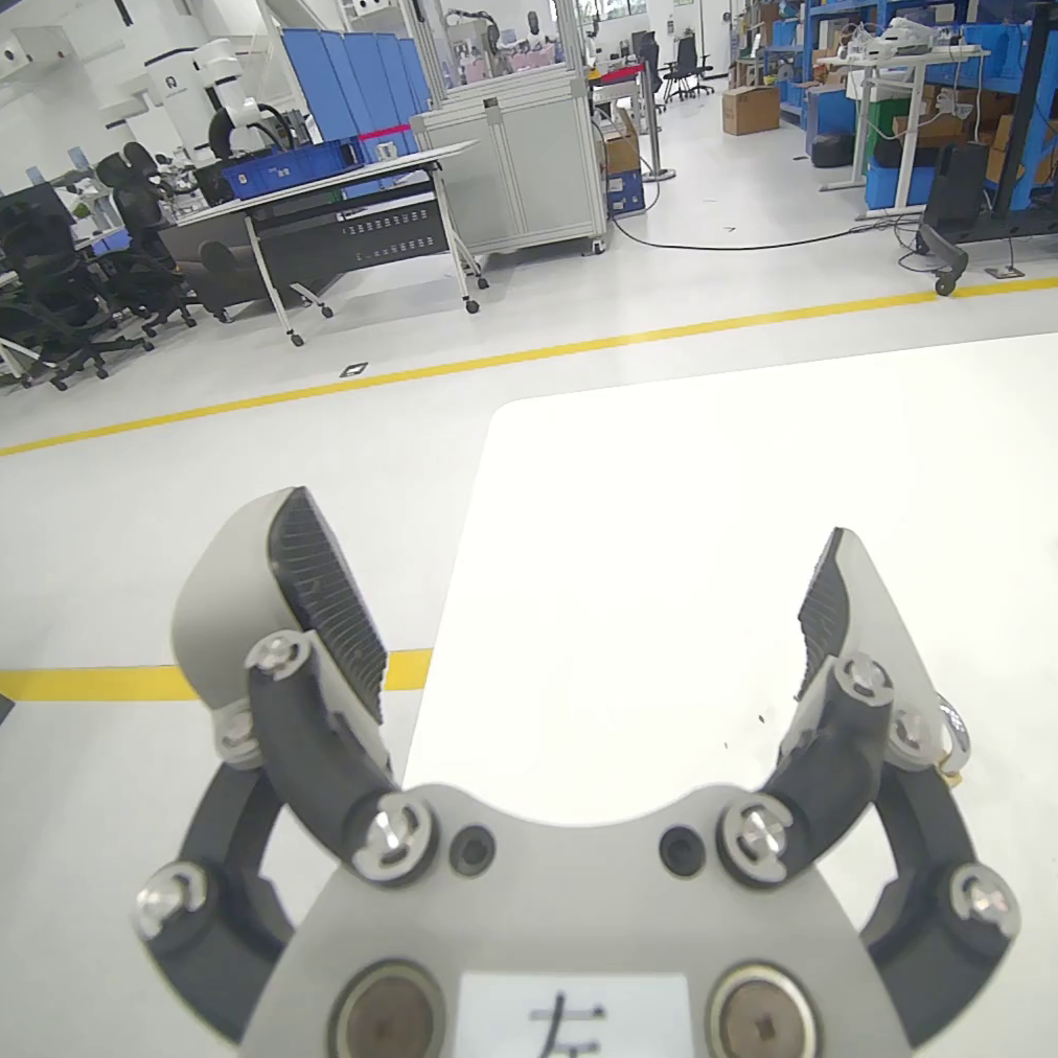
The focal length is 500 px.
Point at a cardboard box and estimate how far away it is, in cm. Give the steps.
Position in the image: (748, 109)
Endpoints: (723, 111), (778, 109)
Size in pixels = √((778 − 723)² + (111 − 109)²) = 55 px
True size ≈ 53.5 cm
Distance from the camera = focal length × true size / size in pixels = 500 × 53.5 / 55 = 486.4 cm
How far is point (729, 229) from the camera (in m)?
2.772
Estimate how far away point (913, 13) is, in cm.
273.8
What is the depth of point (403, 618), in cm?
123.1
